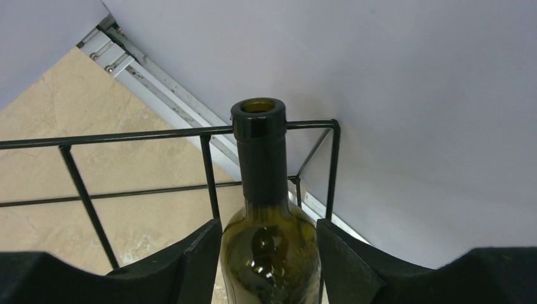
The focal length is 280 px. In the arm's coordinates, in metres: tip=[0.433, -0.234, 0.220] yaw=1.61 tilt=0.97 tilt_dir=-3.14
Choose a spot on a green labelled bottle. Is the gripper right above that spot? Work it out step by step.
Green labelled bottle: at (269, 253)
Spot straight below the gripper: (267, 223)
Error right in the picture ≈ 0.001 m
Error up in the picture ≈ -0.018 m
Picture right, in the arm's axes = (cos(yaw), sin(yaw)) = (cos(1.61), sin(1.61)) = (-0.039, 0.999)
Picture up, in the arm's axes = (-sin(yaw), cos(yaw)) = (-0.999, -0.039)
Move = error right · picture right + error up · picture up = 0.001 · (-0.039, 0.999) + (-0.018) · (-0.999, -0.039) = (0.018, 0.002) m
New position = tip + move = (0.433, -0.234) + (0.018, 0.002) = (0.451, -0.232) m
Distance to move = √(0.018² + 0.002²) = 0.018 m
Lined up (within 0.02 m)? 0.018 < 0.02, so yes
